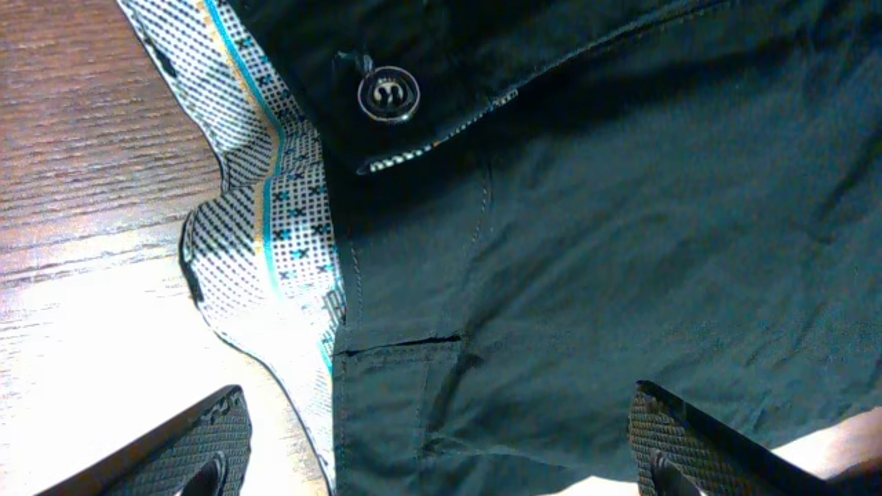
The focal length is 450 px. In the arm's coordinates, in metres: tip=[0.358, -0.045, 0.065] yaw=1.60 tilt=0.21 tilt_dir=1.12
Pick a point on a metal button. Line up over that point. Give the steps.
Metal button: pixel (387, 95)
Spot straight below the gripper: (401, 232)
Gap right in the picture ≈ -0.003 m
Gap up in the picture ≈ 0.050 m
Picture right, in the arm's axes = (cos(yaw), sin(yaw)) = (cos(1.60), sin(1.60)) = (-0.029, 1.000)
Picture up, in the arm's axes = (-sin(yaw), cos(yaw)) = (-1.000, -0.029)
Move = gap right × picture right + gap up × picture up = -0.003 × (-0.029, 1.000) + 0.050 × (-1.000, -0.029) = (-0.050, -0.004) m
Target = tip + move = (0.358, -0.045) + (-0.050, -0.004) = (0.308, -0.049) m
Distance to move = √((-0.050)² + (-0.004)²) = 0.050 m
Already lined up (within 0.02 m)? 0.050 ≥ 0.02, so no
